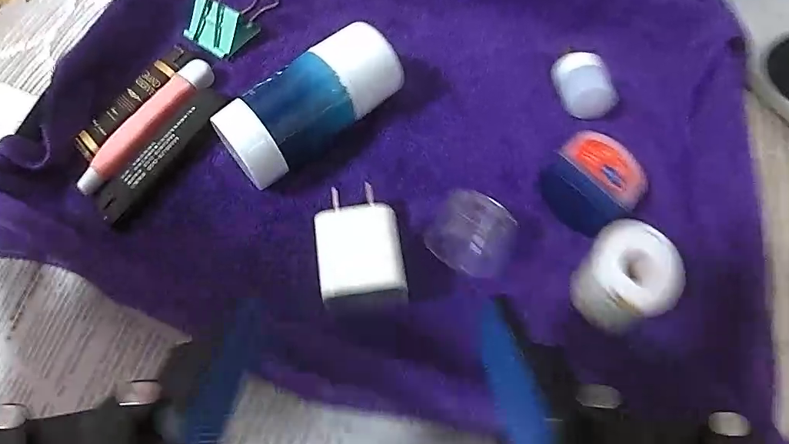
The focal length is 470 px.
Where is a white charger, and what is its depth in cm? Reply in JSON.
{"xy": [361, 267], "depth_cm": 14.7}
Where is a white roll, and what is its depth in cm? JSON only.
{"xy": [630, 277], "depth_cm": 13.1}
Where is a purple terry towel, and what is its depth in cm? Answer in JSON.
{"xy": [476, 24], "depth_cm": 23.2}
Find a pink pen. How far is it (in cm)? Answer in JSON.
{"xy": [194, 75], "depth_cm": 22.1}
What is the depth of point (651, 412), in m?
0.128
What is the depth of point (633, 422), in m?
0.064
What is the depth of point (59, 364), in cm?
16.6
